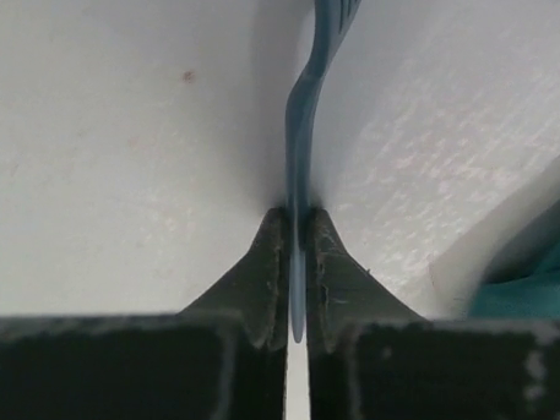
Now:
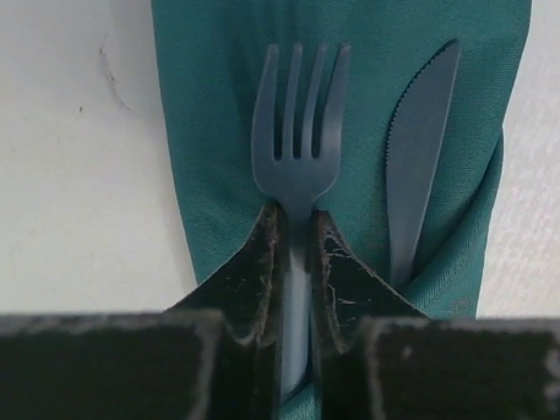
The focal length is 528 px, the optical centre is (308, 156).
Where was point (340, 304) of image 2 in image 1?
on the gripper
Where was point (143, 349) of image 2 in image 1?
on the gripper
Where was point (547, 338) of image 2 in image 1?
on the gripper
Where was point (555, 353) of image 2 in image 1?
on the gripper
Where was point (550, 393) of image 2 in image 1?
on the gripper
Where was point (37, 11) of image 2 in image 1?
out of view
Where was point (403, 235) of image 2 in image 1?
out of view
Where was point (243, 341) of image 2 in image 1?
on the gripper
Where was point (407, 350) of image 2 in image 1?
on the gripper
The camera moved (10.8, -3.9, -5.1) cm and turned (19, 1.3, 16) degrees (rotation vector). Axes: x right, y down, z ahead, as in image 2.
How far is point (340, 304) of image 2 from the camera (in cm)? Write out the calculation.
Match in image 1: it moves with the camera, so can't triangulate
Depth by eye ≈ 8.0 cm
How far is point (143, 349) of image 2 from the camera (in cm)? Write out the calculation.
Match in image 1: it moves with the camera, so can't triangulate
Depth by eye ≈ 3.2 cm
